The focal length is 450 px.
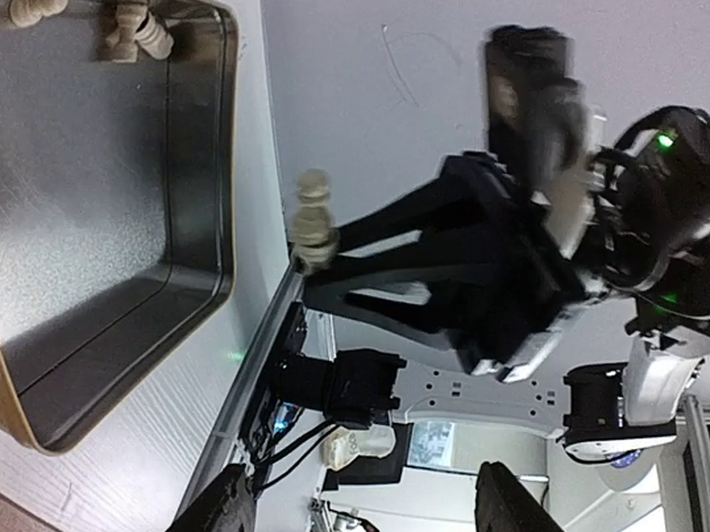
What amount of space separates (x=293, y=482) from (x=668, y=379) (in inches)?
22.81

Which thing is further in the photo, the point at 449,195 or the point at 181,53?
the point at 181,53

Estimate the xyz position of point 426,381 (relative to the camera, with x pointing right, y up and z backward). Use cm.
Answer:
(7.6, -12.5, -47.1)

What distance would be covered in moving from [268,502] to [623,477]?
10.449 ft

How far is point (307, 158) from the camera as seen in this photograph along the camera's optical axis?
521mm

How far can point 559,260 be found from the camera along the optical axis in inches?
6.86

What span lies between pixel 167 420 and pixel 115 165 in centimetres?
20.1

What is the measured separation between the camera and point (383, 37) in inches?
16.00

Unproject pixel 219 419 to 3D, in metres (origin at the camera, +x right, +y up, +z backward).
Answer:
(-0.135, -0.153, -0.417)

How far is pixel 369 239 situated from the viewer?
18.7cm

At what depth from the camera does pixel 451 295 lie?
19.0 cm

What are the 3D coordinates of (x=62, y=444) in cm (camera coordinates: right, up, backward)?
(-11.5, -7.1, -14.2)

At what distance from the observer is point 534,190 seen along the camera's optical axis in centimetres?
15.6

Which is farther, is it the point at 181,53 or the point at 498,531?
the point at 181,53

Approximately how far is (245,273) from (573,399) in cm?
37.3

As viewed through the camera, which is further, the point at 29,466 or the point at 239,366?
the point at 239,366

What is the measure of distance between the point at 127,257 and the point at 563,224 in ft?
0.791

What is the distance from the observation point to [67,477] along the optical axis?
0.206 meters

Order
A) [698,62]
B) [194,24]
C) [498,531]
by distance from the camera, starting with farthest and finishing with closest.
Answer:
[698,62], [194,24], [498,531]

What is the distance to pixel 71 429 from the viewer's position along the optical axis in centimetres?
15.3

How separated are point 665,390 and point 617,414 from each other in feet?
0.343

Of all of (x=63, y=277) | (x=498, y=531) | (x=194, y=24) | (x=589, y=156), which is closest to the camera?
(x=498, y=531)

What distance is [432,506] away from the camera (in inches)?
163.45
